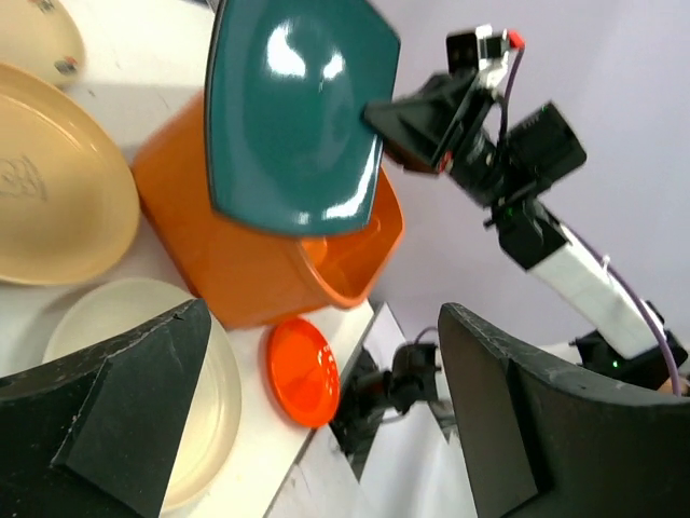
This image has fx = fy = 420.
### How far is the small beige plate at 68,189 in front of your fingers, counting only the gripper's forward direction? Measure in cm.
21.4

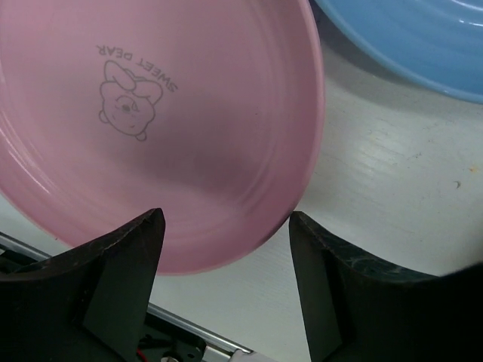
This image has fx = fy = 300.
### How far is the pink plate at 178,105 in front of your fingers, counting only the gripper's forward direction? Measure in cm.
4.2

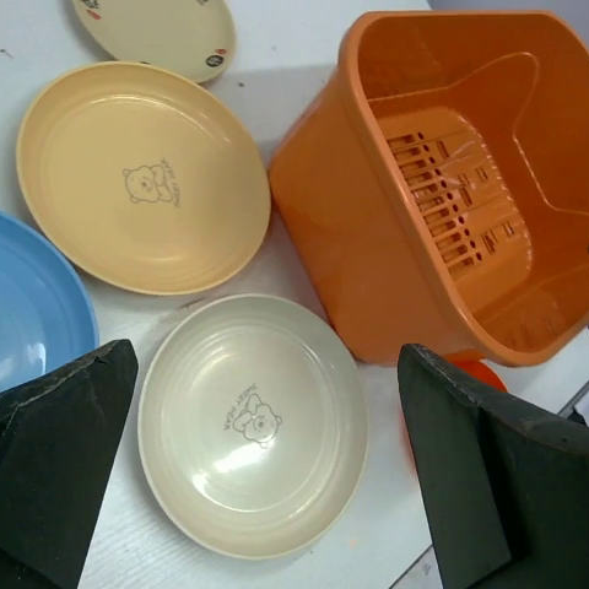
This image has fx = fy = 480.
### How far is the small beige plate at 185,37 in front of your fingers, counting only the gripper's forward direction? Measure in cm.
40.1

